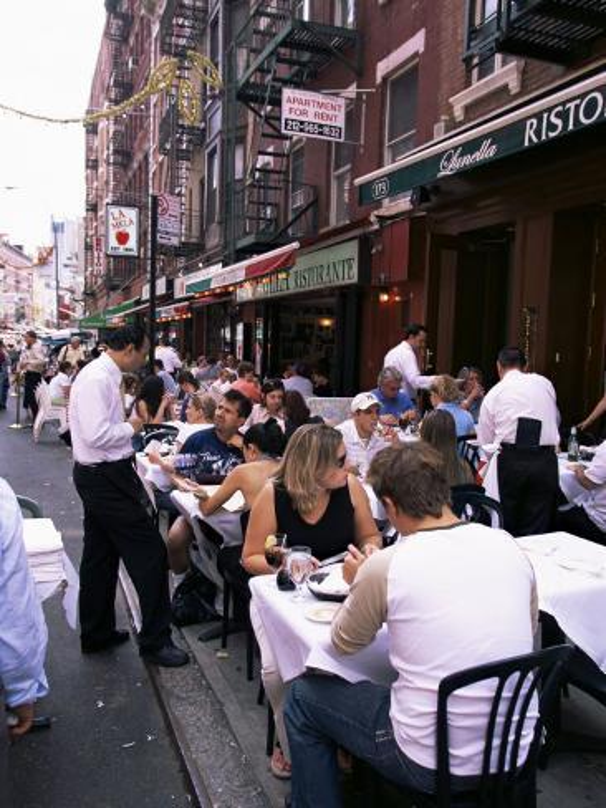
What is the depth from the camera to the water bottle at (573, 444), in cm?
633.6
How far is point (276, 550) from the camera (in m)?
3.285
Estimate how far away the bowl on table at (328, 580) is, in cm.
292.8
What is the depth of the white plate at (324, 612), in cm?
271.3
